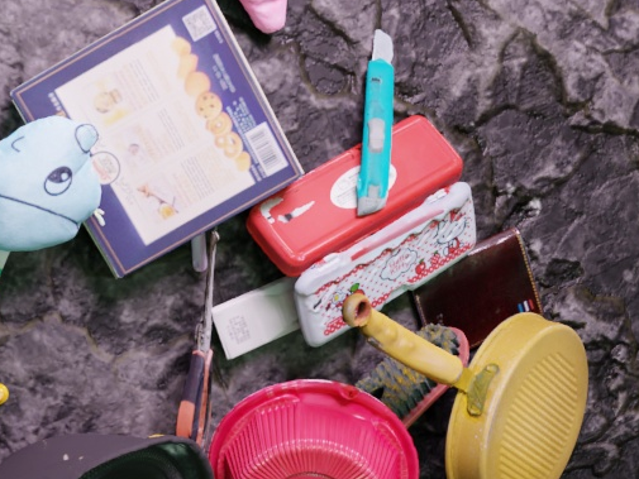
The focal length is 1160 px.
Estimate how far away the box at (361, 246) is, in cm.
103.1
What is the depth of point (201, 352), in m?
0.995
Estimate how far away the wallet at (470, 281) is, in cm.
111.1
